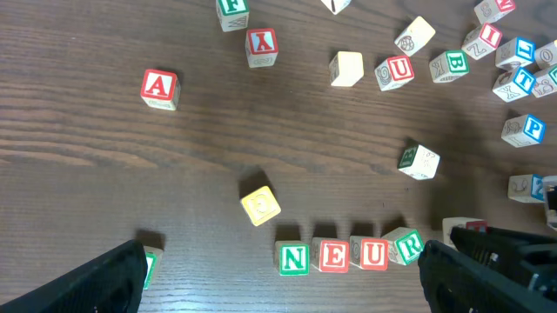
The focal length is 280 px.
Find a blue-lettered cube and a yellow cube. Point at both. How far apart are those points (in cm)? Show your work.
Blue-lettered cube: at (525, 183), depth ≈ 35.2 cm
Yellow cube: at (346, 63), depth ≈ 32.0 cm
Offset in the image plane ≈ 27.1 cm
Depth offset = 35.2 − 32.0 = 3.2 cm
Straight-line distance = √(offset in the image plane² + depth offset²) = √(27.1² + 3.2²) = 27.3 cm
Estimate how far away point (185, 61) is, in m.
0.32
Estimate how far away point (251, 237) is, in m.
0.30
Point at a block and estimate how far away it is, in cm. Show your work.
Position in the image: (259, 203)
Opposite edges: (247, 214), (274, 198)
Size in the image = √((274 − 247)² + (214 − 198)²) = 31 px
Actual size ≈ 3.1 cm
Distance = focal length × actual size ÷ size in the image = 280 × 3.1 ÷ 31 = 28.0 cm
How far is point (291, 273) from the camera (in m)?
0.28
